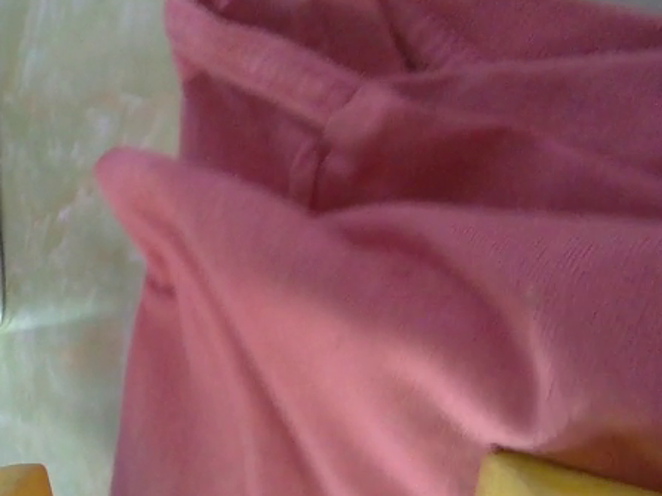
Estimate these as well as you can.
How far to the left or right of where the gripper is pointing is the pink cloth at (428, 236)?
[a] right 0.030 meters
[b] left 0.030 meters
a
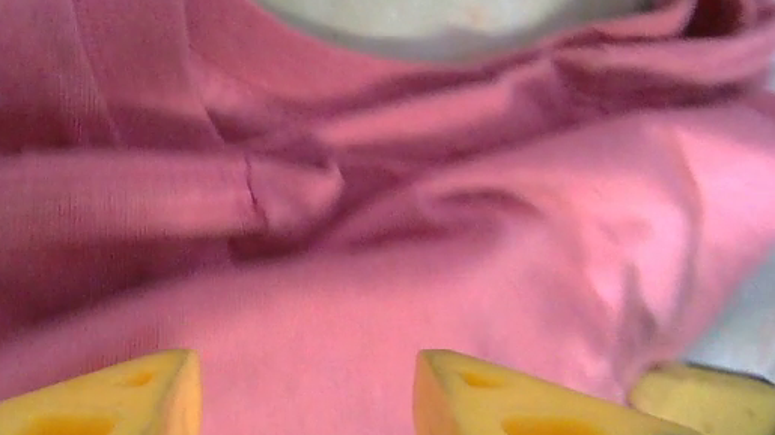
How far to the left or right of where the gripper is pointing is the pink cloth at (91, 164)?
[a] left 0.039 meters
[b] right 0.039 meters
a
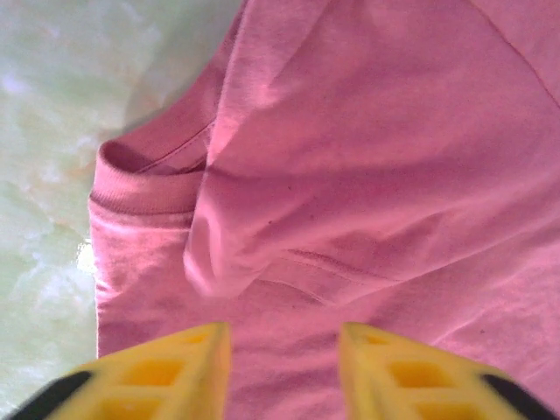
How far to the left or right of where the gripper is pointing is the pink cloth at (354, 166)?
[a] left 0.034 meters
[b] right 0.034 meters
b
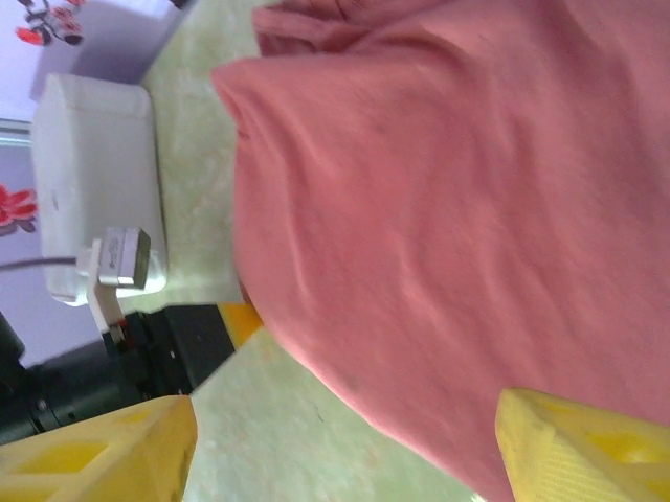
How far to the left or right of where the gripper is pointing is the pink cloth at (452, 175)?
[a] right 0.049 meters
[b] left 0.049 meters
a
